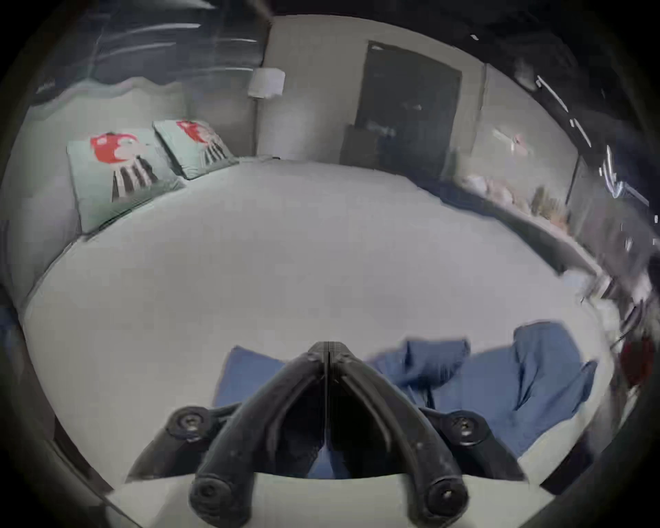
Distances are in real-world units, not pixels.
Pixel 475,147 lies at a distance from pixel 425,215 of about 316.5 centimeters.
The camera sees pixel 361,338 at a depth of 17.1 centimeters.
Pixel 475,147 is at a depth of 215.2 centimeters.
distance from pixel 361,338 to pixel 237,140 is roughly 248.3 centimeters
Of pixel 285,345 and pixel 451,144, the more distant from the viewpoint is pixel 451,144.
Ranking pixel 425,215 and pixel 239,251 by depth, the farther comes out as pixel 425,215.
